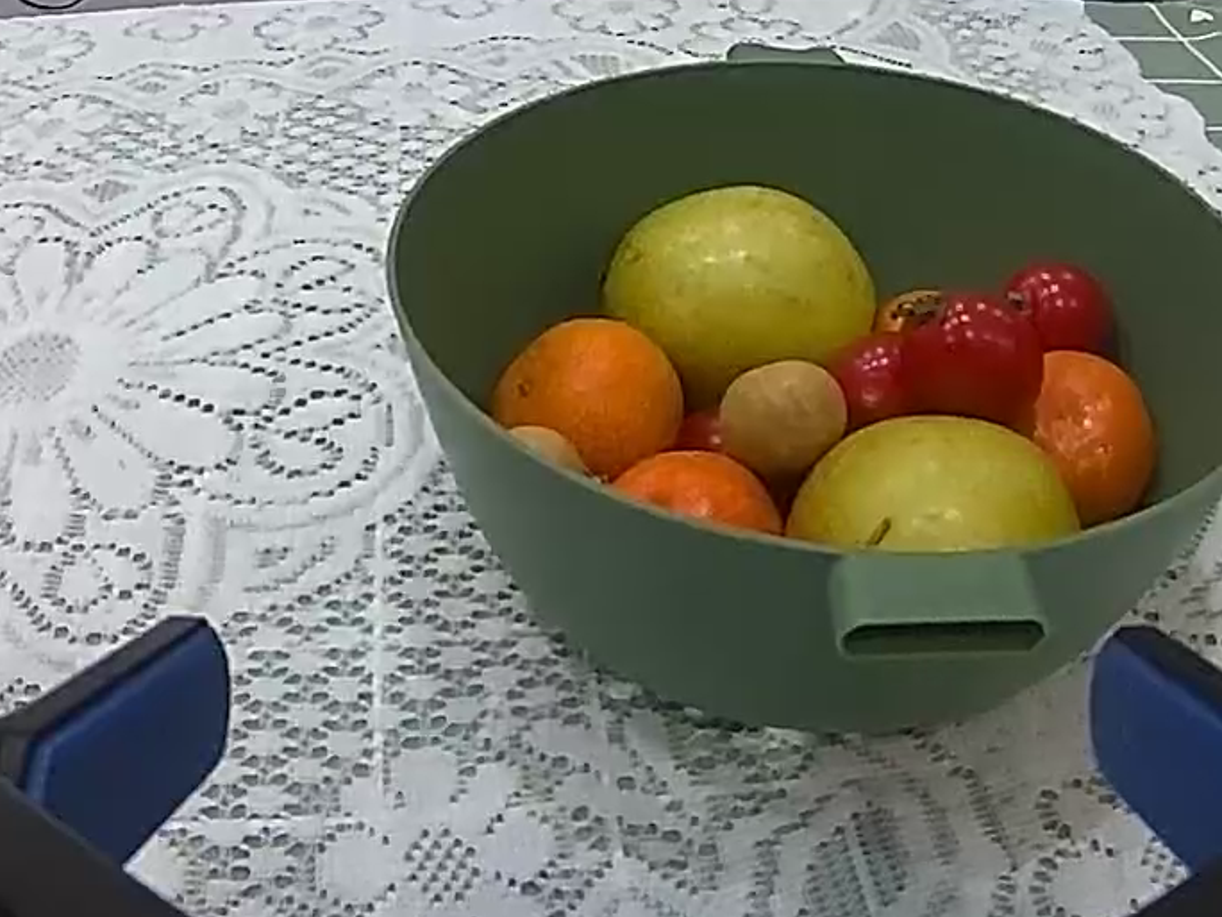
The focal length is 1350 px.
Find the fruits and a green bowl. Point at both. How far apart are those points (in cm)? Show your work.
Fruits: pixel (813, 388), depth ≈ 29.6 cm
Green bowl: pixel (1205, 276), depth ≈ 30.5 cm
Offset across the image ≈ 10.0 cm
Depth offset = 30.5 - 29.6 = 0.9 cm
Distance = sqrt(offset across the image^2 + depth offset^2) = sqrt(10.0^2 + 0.9^2) = 10.0 cm
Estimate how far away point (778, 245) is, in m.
0.330
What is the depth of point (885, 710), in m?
0.248
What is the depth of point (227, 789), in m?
0.259
